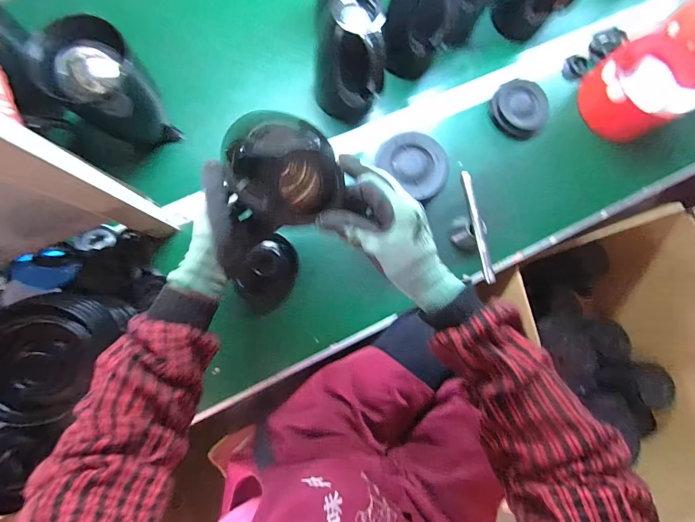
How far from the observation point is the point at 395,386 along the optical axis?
1.773 feet

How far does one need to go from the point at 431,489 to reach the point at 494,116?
2.341 ft

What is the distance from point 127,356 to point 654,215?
99.4 cm

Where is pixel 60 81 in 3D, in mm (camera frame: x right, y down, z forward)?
(-405, -253, 468)

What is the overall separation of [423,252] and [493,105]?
552mm

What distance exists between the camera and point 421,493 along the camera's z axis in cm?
50.5

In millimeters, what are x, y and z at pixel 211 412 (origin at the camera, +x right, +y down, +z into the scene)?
(-227, 251, 553)

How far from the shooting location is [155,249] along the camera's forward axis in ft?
1.891

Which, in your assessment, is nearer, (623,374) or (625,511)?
(625,511)

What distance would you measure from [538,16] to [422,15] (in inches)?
11.93

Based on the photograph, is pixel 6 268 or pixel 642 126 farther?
pixel 642 126

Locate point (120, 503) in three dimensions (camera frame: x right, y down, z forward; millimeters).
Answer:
(-191, 204, 280)

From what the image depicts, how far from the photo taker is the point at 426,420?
0.557 meters

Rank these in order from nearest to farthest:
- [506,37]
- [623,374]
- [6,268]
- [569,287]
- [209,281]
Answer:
[209,281] < [6,268] < [506,37] < [623,374] < [569,287]

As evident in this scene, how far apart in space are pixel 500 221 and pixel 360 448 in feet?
1.726

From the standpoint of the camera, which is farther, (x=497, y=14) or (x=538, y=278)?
(x=538, y=278)

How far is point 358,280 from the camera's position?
666 mm

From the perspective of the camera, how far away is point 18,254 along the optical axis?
53.1cm

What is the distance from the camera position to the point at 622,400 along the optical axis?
868mm

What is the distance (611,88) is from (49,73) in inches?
38.03

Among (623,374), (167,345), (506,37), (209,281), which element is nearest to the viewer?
(167,345)

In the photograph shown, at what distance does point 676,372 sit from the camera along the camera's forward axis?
91.4 centimetres

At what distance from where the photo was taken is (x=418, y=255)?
316 mm
